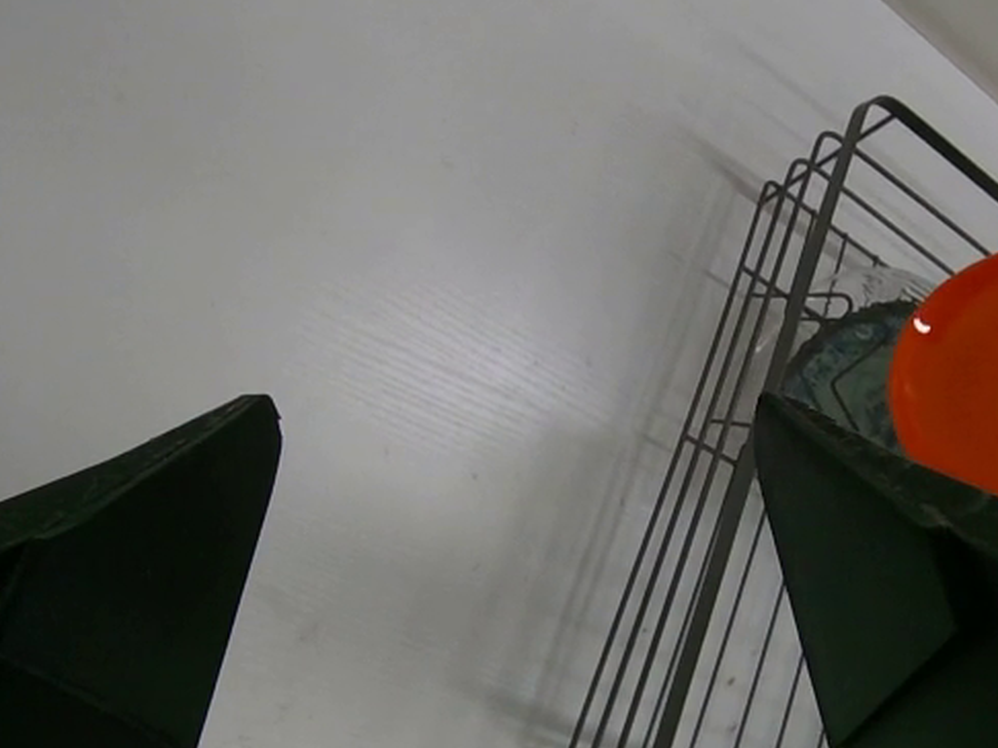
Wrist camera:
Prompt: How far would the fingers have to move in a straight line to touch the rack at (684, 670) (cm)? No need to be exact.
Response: Roughly 25 cm.

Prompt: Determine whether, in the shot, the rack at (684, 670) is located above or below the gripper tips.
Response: Below.

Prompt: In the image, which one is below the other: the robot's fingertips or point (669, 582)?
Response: Point (669, 582).

